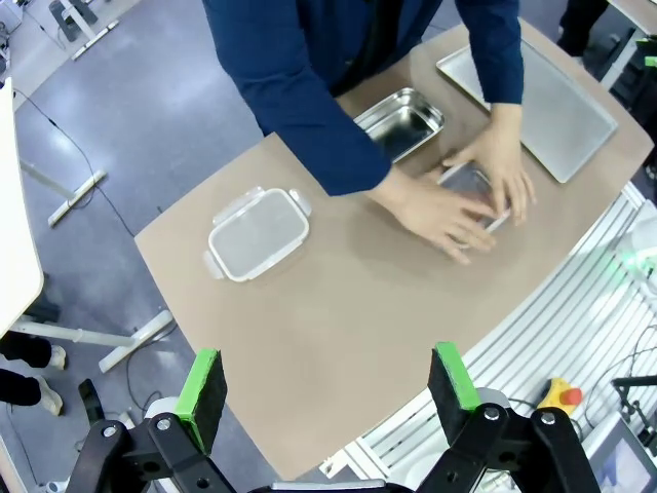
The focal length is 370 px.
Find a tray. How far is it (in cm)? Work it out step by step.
Pixel: (400, 122)
Edge pixels: (385, 98), (418, 146)
Size in pixels = sqrt((418 - 385)^2 + (146 - 98)^2) = 58 px
Physical size: about 12.1 cm
Distance = focal length * physical size / size in pixels = 370 * 12.1 / 58 = 77.2 cm
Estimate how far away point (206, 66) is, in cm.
204.7
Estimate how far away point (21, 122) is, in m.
2.203
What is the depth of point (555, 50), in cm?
79.6
